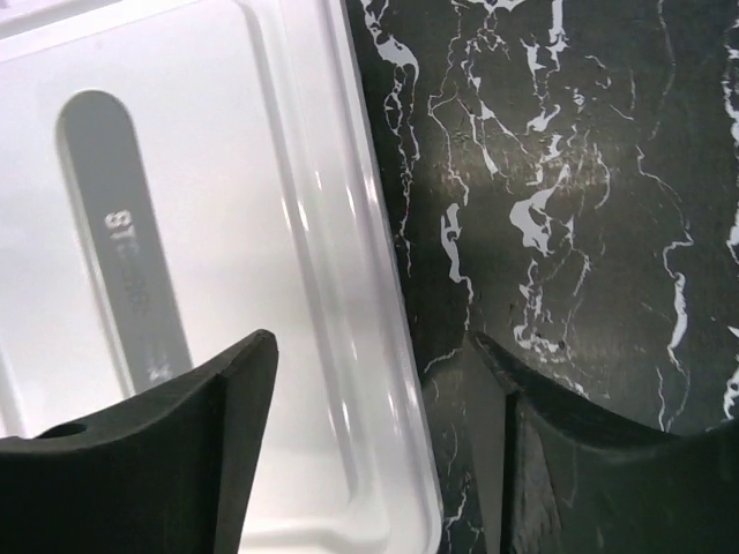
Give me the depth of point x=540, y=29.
30.3 centimeters.
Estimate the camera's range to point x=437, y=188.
33.2 centimeters.
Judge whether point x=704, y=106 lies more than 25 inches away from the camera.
Nope.
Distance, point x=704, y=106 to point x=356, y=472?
28.8 centimeters.
